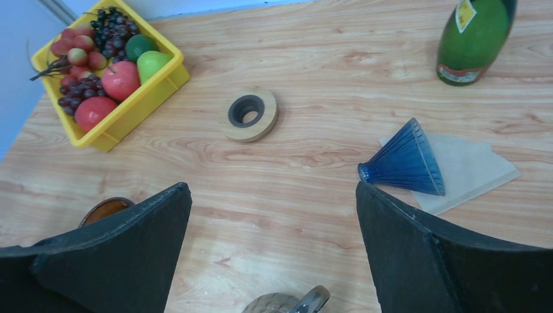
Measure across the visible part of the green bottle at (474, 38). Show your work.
Real size ≈ 6.8 cm
Opposite edges: (445, 27), (501, 49)
Apparent size = √((501 - 445)² + (49 - 27)²) = 60 px
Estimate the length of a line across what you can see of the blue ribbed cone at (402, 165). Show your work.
Real size ≈ 7.6 cm
Opposite edges: (384, 145), (426, 193)
Apparent size = √((426 - 384)² + (193 - 145)²) = 64 px
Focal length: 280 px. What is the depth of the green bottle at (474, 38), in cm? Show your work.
Depth = focal length · real size / apparent size = 280 · 6.8 / 60 = 31.7 cm
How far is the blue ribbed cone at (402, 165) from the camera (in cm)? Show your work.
Depth = focal length · real size / apparent size = 280 · 7.6 / 64 = 33.2 cm
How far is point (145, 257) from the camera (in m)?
0.098
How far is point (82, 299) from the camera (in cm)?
6.7
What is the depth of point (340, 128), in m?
0.412
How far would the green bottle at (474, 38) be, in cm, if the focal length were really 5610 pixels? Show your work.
Depth = focal length · real size / apparent size = 5610 · 6.8 / 60 = 635.8 cm
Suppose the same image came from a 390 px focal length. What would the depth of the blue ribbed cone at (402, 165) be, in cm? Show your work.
Depth = focal length · real size / apparent size = 390 · 7.6 / 64 = 46.3 cm
